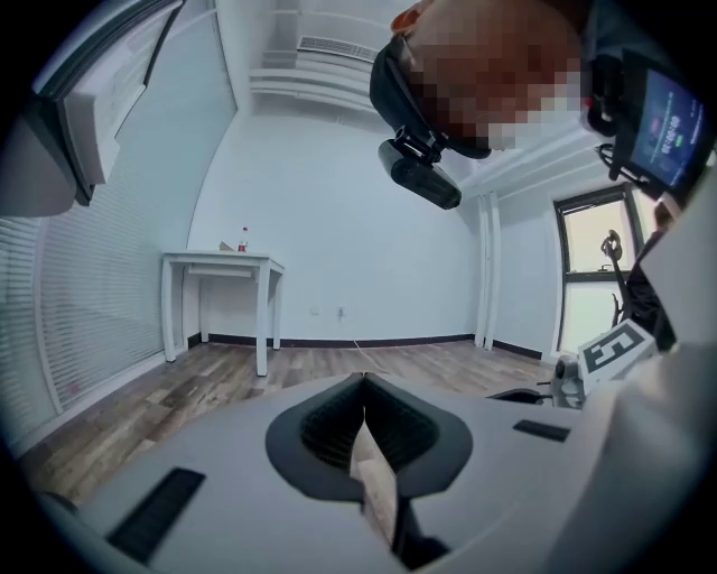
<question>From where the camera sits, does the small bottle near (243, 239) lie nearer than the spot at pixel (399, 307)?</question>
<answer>yes</answer>
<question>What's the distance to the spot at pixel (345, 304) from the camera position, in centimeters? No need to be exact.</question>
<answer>166cm</answer>
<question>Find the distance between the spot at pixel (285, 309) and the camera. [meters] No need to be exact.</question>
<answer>1.49m</answer>
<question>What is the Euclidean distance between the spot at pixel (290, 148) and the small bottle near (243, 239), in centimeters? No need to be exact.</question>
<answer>121cm</answer>
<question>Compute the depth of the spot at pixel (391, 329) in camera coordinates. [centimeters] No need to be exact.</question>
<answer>179cm</answer>
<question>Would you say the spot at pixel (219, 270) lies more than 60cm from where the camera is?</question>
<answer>yes</answer>
